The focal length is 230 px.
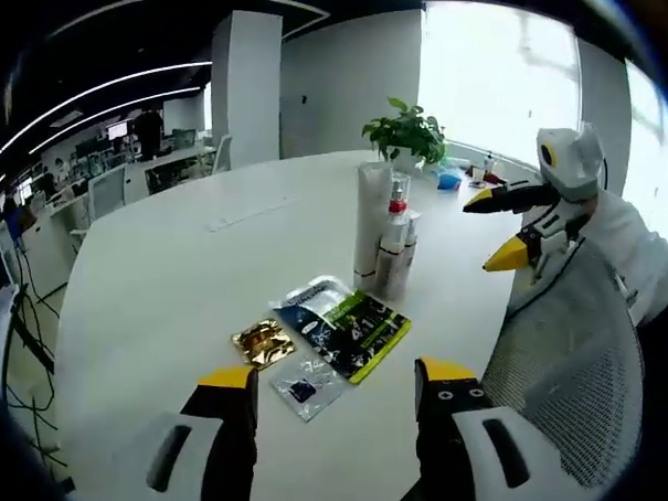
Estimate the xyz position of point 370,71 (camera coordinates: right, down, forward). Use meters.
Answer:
(0.436, -2.191, 2.209)

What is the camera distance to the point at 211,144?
2.826m

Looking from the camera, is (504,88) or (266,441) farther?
(504,88)

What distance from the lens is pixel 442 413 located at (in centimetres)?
6.0

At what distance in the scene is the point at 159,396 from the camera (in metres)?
0.172

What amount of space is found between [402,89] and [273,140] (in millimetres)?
1836

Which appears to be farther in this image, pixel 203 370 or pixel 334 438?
pixel 203 370

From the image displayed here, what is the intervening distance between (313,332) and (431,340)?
15.3cm

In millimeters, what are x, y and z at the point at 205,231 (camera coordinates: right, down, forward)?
(-304, -47, 496)

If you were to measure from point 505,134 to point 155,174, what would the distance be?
4.126 metres

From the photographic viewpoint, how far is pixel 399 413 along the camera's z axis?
0.620ft

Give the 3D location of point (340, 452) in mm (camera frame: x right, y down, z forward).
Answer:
(6, 185, 154)

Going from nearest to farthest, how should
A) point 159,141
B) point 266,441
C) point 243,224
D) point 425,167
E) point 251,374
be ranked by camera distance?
point 251,374
point 266,441
point 243,224
point 425,167
point 159,141

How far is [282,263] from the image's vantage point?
402 mm

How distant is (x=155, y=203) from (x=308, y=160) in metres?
0.785

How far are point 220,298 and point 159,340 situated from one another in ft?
0.387

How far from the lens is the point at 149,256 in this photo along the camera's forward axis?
15.81 inches

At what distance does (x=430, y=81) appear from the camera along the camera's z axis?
1.865 m

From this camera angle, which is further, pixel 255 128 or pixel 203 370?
pixel 255 128

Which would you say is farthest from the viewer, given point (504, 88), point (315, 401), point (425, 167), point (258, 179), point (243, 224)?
point (504, 88)

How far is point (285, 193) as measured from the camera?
707mm

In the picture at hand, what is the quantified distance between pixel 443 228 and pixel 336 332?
0.414 m

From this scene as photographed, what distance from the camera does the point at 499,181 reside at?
113.9cm
